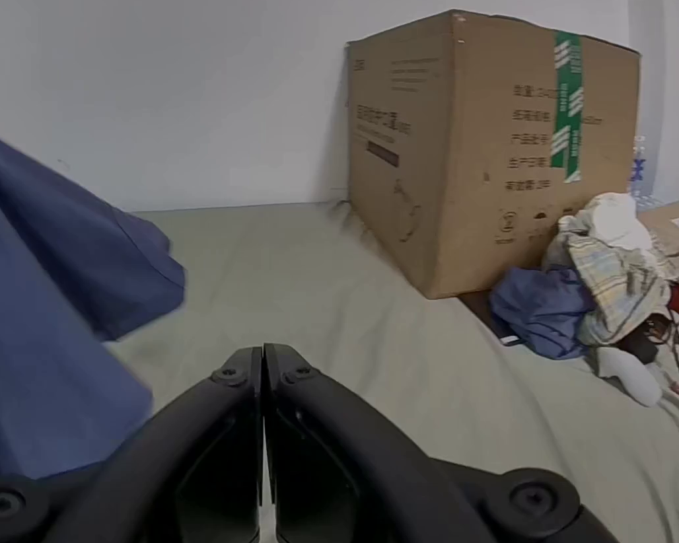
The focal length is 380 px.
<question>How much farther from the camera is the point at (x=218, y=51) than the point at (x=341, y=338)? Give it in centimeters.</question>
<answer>32.1</answer>
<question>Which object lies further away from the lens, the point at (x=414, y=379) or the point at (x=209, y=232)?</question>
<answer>point at (x=209, y=232)</answer>
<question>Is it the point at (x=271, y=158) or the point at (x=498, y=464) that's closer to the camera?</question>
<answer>point at (x=498, y=464)</answer>
